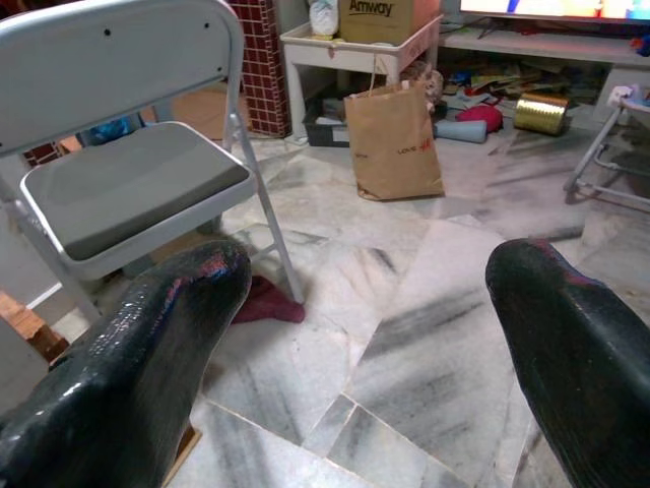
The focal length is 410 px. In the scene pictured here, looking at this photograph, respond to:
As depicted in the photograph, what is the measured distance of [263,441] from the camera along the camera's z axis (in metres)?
0.788

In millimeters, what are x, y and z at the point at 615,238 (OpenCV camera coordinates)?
(791, -5, 1107)

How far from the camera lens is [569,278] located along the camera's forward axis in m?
0.075

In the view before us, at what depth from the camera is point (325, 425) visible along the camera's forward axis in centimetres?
80.2

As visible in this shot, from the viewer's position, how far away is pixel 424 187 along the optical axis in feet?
4.135

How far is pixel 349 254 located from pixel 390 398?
41.9 cm

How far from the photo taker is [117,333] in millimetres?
61

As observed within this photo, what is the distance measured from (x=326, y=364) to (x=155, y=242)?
44.2cm

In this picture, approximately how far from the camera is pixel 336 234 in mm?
1202

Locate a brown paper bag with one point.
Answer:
(394, 141)

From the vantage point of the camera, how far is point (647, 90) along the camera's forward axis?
1289 mm

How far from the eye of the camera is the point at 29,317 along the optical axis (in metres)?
0.841

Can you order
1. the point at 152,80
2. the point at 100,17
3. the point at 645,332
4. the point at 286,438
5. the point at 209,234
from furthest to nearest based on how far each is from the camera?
1. the point at 209,234
2. the point at 286,438
3. the point at 152,80
4. the point at 100,17
5. the point at 645,332

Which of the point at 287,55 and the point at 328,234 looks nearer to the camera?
the point at 328,234

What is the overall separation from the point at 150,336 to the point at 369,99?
1.185m

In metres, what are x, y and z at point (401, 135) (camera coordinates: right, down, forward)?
(0.221, -0.301, 1.184)

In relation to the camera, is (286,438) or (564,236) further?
(564,236)

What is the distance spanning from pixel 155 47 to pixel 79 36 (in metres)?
0.099
